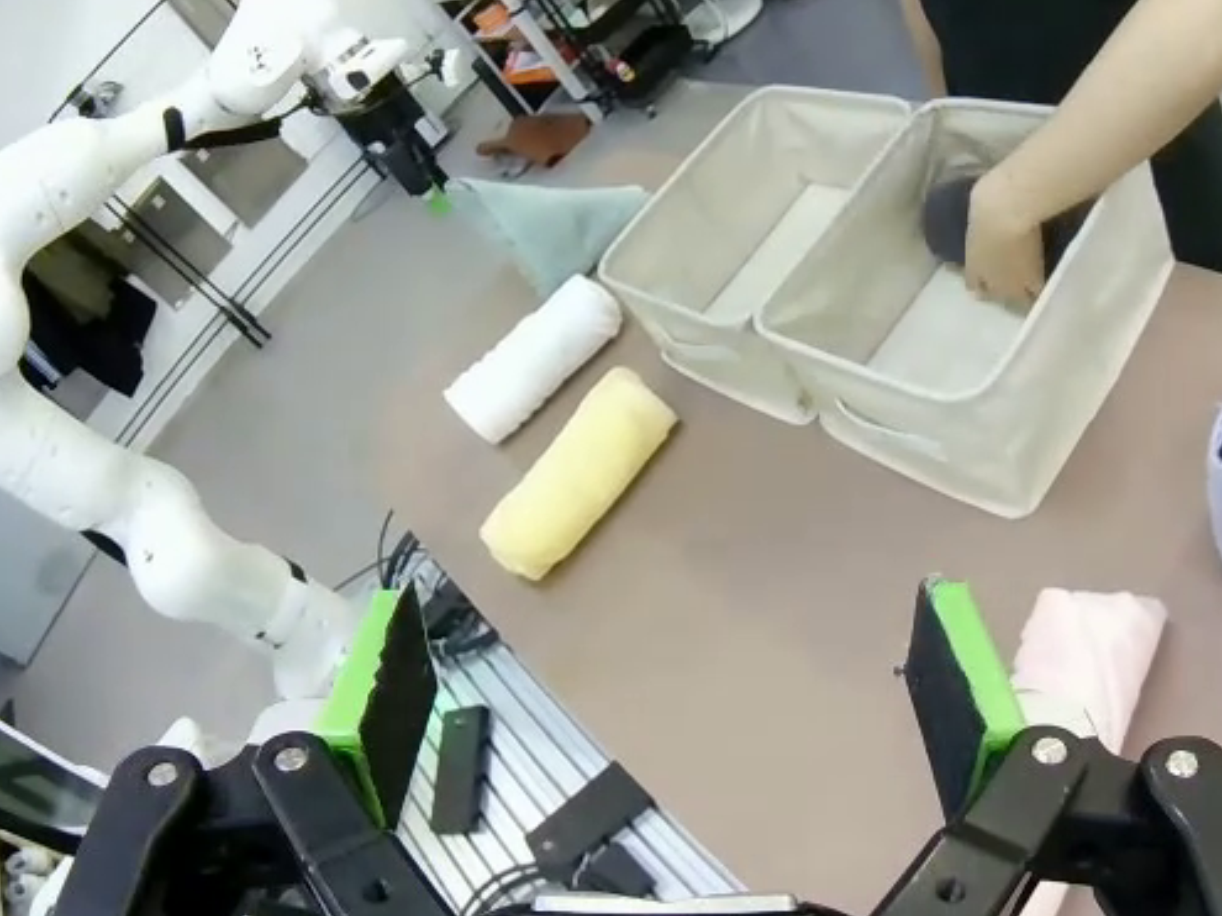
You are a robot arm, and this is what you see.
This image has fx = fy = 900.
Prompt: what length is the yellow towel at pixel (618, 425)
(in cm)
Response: 21.0

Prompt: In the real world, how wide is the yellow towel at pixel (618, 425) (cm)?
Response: 7.6

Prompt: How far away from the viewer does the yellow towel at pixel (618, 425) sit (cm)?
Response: 82.8

